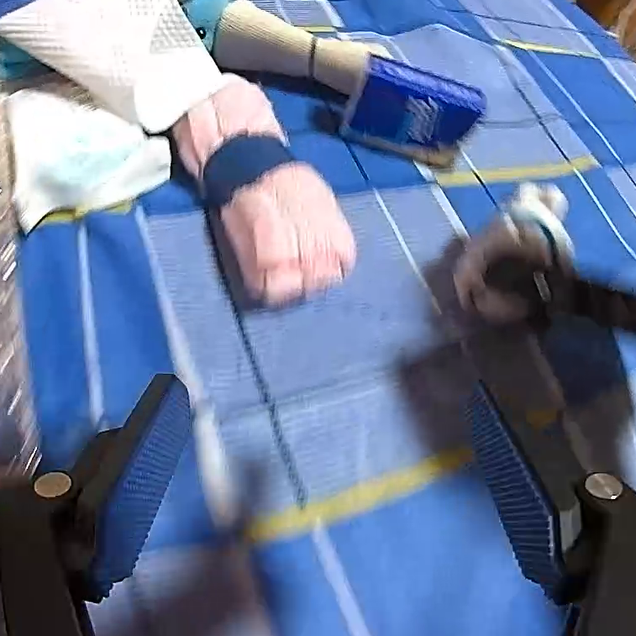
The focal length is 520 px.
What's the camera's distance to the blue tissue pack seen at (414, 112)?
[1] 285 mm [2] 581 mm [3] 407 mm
[1]
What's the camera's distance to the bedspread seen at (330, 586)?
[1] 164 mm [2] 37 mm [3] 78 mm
[1]
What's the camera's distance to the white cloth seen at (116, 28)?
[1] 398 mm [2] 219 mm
[2]
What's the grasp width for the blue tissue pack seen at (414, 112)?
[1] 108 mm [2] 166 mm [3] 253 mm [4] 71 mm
[4]
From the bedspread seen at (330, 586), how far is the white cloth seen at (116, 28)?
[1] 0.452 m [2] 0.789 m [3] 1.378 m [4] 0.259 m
[4]
